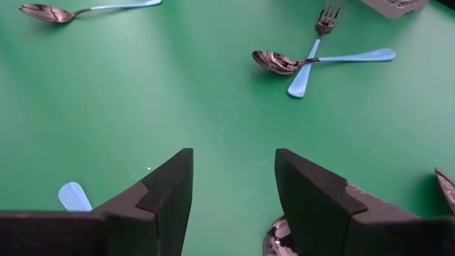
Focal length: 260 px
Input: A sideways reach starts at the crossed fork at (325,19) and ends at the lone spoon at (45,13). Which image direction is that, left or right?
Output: Left.
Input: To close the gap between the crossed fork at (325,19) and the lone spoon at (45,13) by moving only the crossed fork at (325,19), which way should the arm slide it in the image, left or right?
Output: Left.
